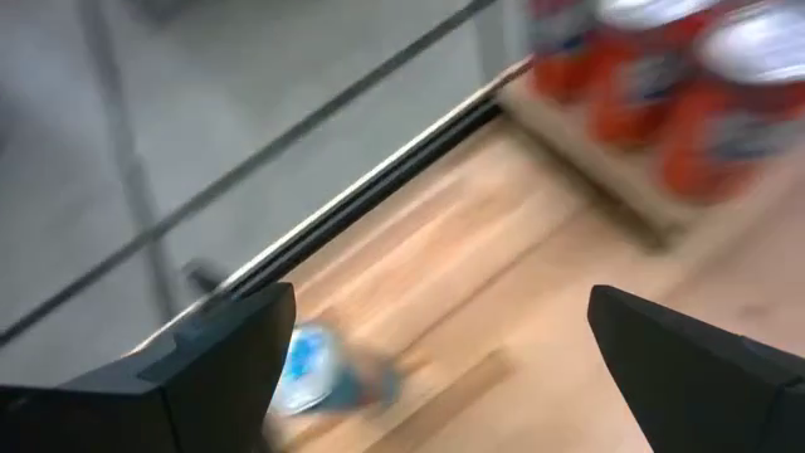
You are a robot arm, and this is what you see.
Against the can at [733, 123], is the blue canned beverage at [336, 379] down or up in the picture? down
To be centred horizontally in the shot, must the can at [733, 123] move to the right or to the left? left
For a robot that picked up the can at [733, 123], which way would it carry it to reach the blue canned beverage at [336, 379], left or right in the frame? left
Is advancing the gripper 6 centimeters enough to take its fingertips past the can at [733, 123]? no
